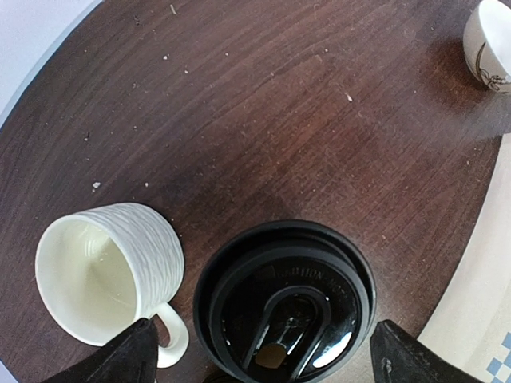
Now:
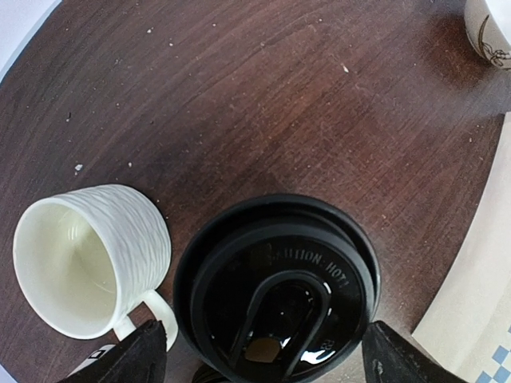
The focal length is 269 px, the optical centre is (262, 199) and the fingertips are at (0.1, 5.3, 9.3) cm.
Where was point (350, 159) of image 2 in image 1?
[352, 184]
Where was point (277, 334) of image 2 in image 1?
[283, 341]
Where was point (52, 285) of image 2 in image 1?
[70, 295]
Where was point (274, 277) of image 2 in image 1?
[282, 291]
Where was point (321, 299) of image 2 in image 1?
[323, 311]
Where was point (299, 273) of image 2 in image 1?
[304, 288]
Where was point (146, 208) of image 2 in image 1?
[162, 226]
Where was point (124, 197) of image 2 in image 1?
[142, 216]
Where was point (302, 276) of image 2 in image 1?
[306, 291]
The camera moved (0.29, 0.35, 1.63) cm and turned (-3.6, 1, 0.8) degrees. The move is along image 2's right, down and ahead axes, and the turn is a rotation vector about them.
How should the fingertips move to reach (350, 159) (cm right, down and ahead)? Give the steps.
Match in image 1: (352, 184)
Lens distortion: small
With the camera's turn undone = (352, 184) rotated by (3.6, -1, -0.8) degrees = (347, 166)
Shift in y = 166 - 159 = 7 px, too small to triangulate
Estimated depth ≈ 21.2 cm
Right of the camera ≈ 7.2 cm
Down from the camera ≈ -3.2 cm
Offset = (right, down, depth) - fingertips = (7.2, -3.2, 21.2) - (0.1, 5.3, 9.3) = (7.1, -8.5, 11.9) cm
Would closing now pinch that exact spot? no
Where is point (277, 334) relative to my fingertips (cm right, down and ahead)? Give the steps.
Match in image 1: (283, 341)
Lens distortion: too large to triangulate
Estimated depth ≈ 9.6 cm
Right of the camera ≈ 0.6 cm
Down from the camera ≈ 5.2 cm
Offset = (right, down, depth) - fingertips = (0.6, 5.2, 9.6) - (0.1, 5.3, 9.3) = (0.5, -0.1, 0.3) cm
Would closing now pinch that exact spot? yes
